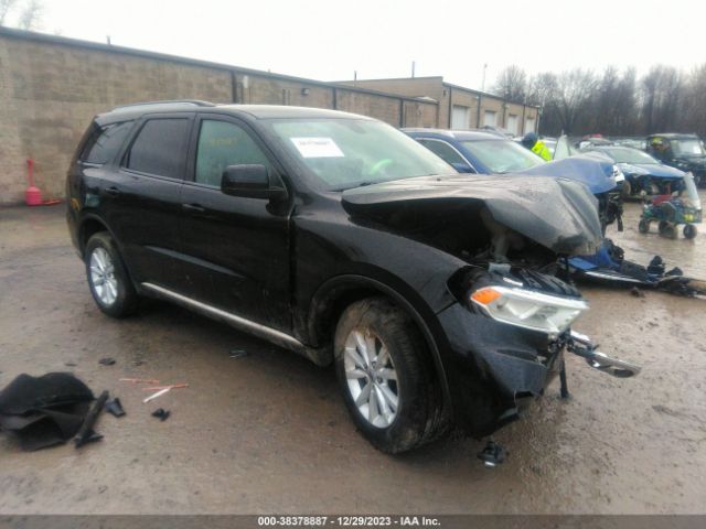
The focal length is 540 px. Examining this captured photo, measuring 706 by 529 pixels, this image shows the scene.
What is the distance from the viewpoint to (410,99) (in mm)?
26922

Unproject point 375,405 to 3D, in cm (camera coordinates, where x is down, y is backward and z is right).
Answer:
(76, -291, 12)

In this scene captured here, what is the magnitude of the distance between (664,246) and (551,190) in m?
7.09

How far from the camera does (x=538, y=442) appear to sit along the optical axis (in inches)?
120

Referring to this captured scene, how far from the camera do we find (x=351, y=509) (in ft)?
8.25

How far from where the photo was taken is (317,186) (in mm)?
3197

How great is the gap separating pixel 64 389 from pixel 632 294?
5.43 metres

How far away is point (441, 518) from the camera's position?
247 cm

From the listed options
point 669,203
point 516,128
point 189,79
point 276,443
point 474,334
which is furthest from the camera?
point 516,128

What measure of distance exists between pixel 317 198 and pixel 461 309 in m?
1.13

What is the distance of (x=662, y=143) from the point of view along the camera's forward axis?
19953 millimetres

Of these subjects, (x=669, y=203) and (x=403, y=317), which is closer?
(x=403, y=317)

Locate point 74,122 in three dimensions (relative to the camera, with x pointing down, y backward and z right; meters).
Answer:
(-3.26, -12.41, -6.41)

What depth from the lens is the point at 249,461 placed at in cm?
285

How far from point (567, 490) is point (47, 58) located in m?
13.0

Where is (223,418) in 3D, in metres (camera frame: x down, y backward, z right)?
(0.93, -3.25, -0.78)

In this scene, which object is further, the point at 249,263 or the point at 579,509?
the point at 249,263

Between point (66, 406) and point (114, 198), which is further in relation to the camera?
point (114, 198)

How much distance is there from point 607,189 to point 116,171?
4.70m

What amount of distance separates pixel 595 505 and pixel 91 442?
264 centimetres

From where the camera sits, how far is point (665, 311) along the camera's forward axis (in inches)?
209

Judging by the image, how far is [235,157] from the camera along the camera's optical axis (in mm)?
3604

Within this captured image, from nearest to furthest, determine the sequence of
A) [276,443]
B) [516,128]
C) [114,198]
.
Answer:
[276,443]
[114,198]
[516,128]
